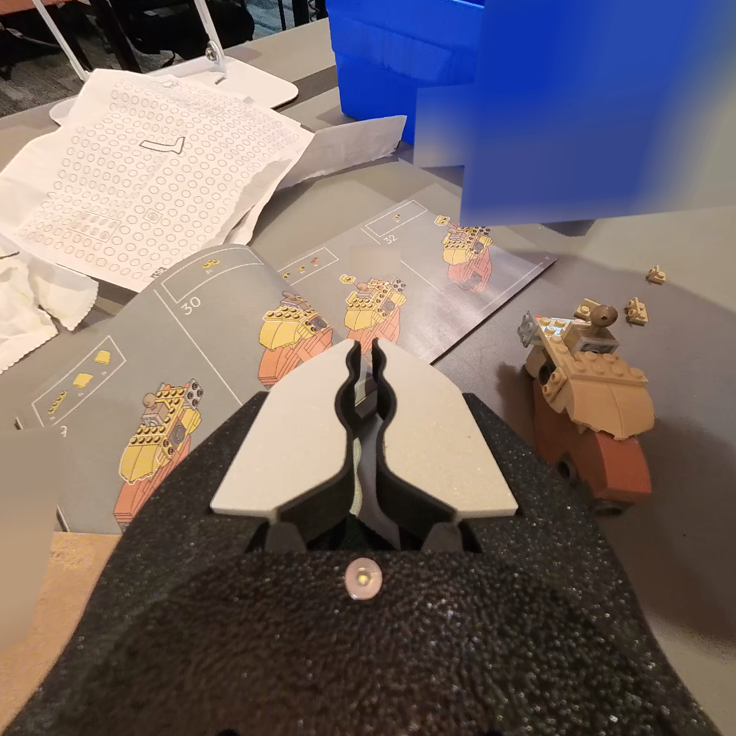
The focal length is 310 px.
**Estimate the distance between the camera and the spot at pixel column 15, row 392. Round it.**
18 cm

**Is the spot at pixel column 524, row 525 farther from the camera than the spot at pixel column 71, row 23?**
no

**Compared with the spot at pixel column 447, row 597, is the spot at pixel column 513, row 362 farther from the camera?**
yes

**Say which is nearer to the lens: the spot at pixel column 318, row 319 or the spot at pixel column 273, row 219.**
the spot at pixel column 318, row 319

